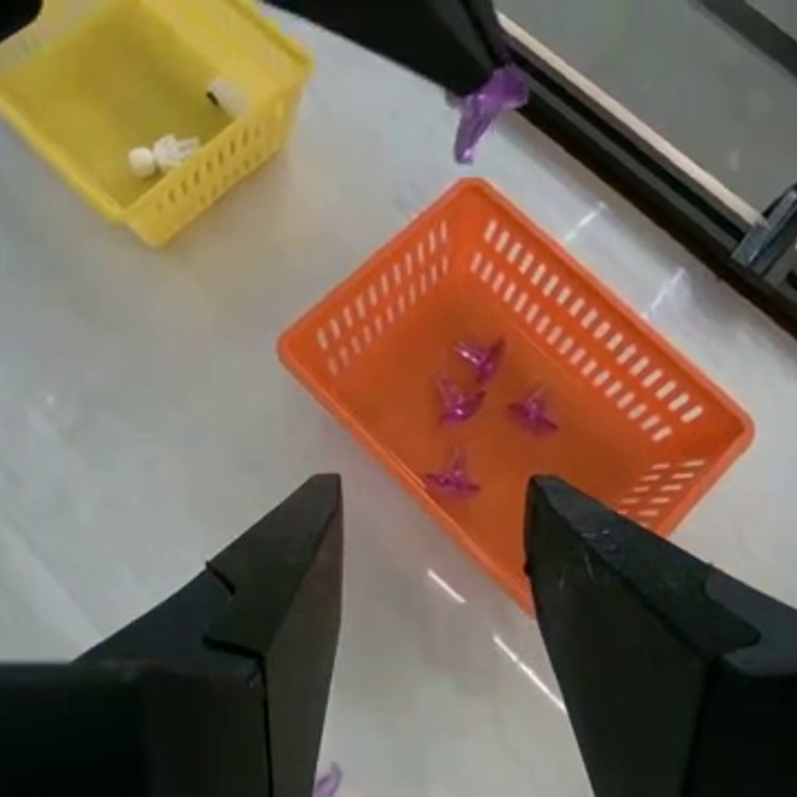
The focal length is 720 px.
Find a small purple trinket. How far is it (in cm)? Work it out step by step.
Pixel: (503, 96)
Endpoints: (455, 143), (521, 72)
Size in the image = √((521 - 455)² + (143 - 72)²) = 97 px
True size ≈ 2.3 cm
Depth = focal length · true size / size in the image = 720 · 2.3 / 97 = 17.1 cm
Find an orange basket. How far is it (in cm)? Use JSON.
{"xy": [472, 277], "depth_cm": 33.6}
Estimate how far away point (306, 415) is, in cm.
32.5
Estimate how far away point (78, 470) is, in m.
0.314
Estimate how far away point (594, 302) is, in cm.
28.9
